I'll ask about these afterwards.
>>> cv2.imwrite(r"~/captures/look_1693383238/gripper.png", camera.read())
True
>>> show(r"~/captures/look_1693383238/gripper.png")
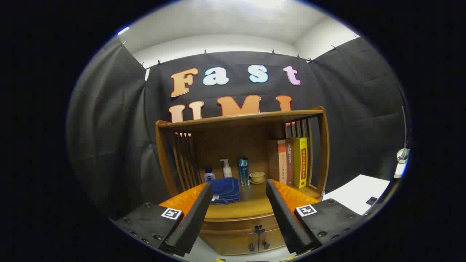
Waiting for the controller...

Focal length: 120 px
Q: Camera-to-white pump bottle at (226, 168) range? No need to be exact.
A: Roughly 64 cm
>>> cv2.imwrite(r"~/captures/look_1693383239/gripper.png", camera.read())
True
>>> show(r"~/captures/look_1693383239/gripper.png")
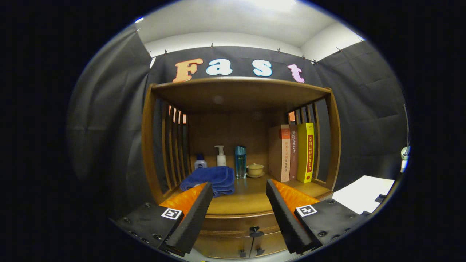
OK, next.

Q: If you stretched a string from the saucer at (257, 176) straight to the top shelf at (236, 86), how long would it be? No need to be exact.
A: Roughly 45 cm
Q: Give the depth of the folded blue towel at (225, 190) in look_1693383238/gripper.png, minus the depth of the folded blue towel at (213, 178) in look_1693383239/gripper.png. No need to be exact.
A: 8 cm
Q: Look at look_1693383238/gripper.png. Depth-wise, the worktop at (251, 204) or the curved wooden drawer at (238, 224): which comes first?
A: The curved wooden drawer
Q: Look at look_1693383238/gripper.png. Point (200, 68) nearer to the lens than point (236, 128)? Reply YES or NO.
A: NO
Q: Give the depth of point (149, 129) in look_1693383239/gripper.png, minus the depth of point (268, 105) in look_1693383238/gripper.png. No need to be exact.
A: -72 cm
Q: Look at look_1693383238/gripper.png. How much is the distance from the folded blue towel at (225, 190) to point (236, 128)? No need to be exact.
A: Roughly 40 cm
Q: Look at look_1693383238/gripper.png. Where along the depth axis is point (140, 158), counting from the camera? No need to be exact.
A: Roughly 72 cm
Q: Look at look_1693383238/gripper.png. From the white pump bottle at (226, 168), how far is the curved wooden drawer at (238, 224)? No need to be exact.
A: Roughly 37 cm
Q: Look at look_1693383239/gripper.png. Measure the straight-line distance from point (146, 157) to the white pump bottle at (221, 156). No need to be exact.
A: Roughly 37 cm
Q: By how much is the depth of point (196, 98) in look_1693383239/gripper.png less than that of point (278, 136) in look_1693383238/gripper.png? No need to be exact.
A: 35 cm
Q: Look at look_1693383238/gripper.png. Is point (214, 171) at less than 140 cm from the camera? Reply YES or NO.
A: YES
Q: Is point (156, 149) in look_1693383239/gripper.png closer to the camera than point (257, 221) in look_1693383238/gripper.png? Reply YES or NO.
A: NO
